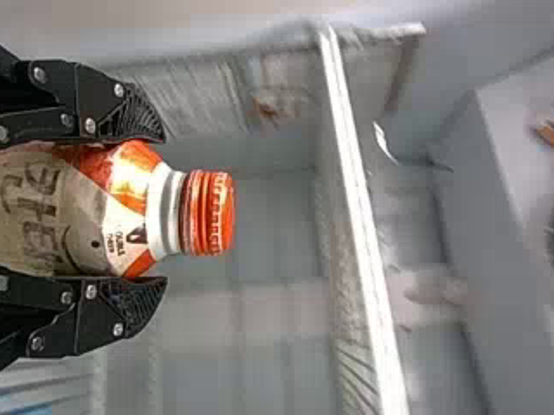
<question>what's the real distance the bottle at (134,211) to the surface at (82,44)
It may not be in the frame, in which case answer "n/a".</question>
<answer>27.9 centimeters</answer>
